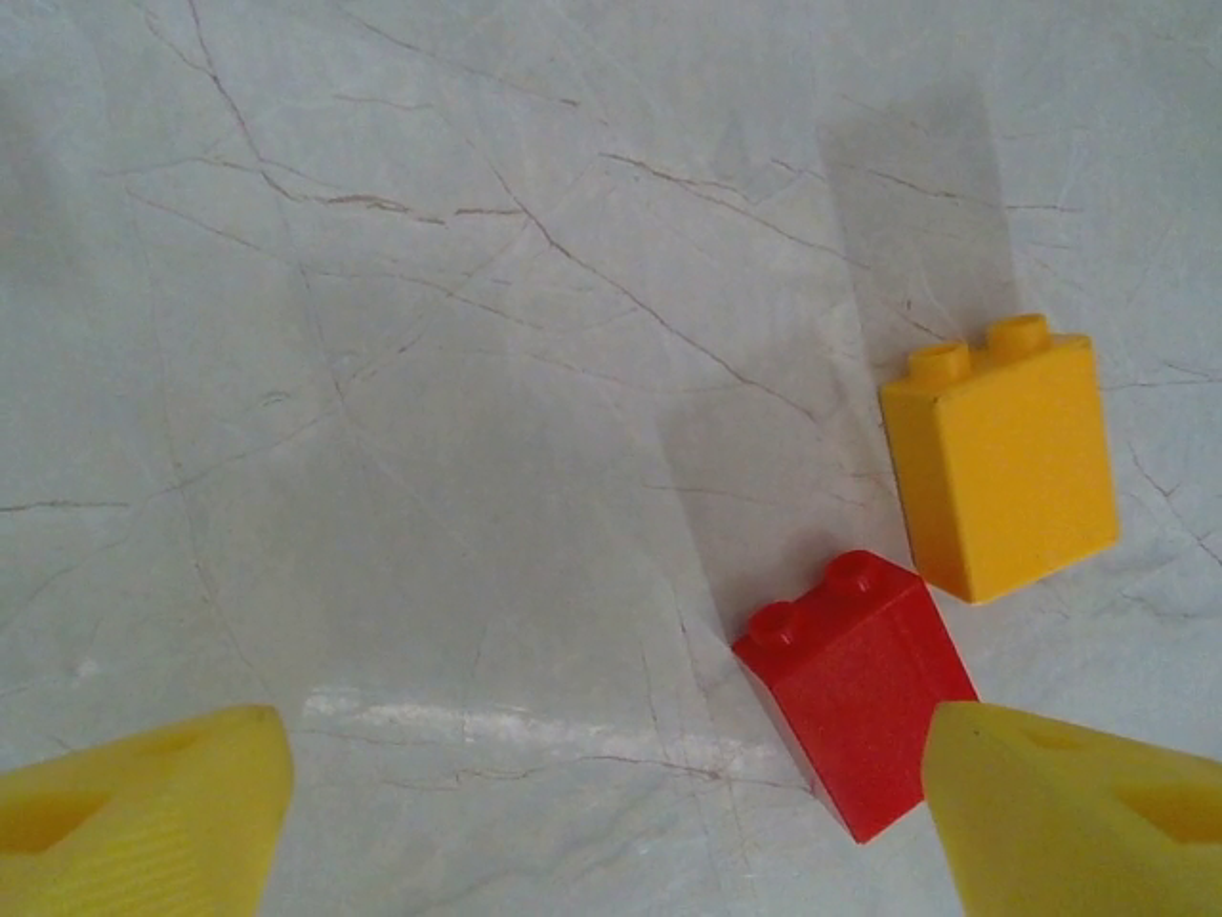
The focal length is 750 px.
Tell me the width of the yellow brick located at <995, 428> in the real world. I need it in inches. 1.4 inches
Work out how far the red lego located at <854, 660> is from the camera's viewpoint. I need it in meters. 0.121 meters
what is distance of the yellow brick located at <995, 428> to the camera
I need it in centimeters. 12.0 centimeters
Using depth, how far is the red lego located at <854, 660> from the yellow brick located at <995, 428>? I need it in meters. 0.044 meters
